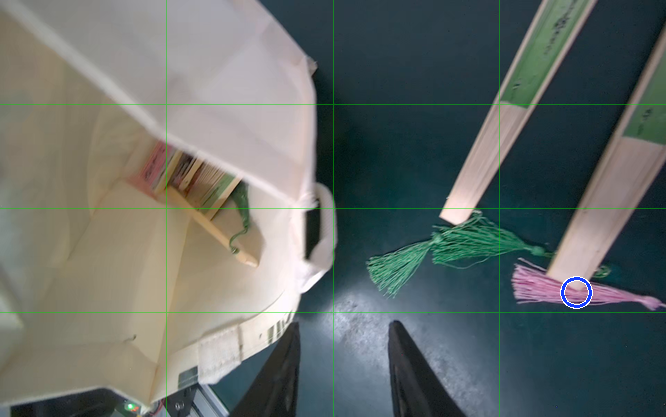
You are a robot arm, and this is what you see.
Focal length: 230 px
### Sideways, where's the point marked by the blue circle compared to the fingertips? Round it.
right 7 inches

